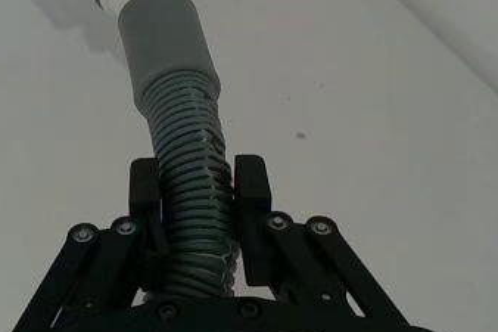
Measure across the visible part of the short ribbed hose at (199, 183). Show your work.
Physical size ≈ 1.9 cm
Edges: (163, 187), (230, 180)
Size in pixels = √((230 - 163)² + (187 - 180)²) = 67 px
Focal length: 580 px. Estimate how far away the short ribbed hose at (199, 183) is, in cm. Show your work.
Distance from the camera = focal length × physical size / size in pixels = 580 × 1.9 / 67 = 16.4 cm
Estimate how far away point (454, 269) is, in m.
0.272
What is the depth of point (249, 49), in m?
0.347
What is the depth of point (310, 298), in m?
0.129
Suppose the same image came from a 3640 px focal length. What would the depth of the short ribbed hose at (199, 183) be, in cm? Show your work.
Distance from the camera = focal length × physical size / size in pixels = 3640 × 1.9 / 67 = 103.2 cm
